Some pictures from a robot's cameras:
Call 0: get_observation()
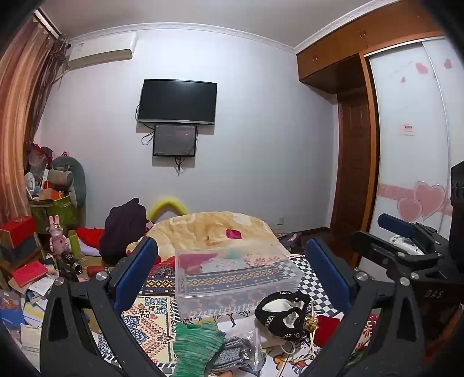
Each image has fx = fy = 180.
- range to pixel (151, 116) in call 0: 1.4 m
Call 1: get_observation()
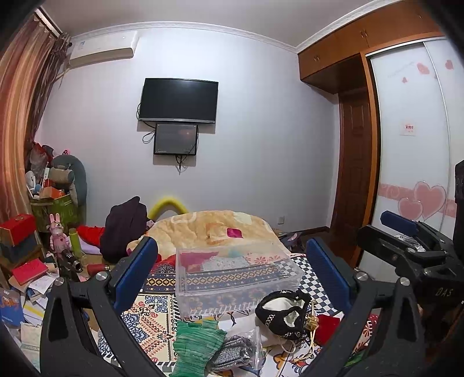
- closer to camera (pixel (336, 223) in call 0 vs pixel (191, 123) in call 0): pixel (191, 123) in call 0
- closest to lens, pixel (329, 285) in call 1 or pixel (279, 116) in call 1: pixel (329, 285) in call 1
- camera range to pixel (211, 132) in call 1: 1.7 m
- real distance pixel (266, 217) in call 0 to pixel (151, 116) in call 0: 1.6 m
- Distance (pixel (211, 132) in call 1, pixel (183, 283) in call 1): 1.5 m
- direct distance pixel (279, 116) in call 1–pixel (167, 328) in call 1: 2.1 m
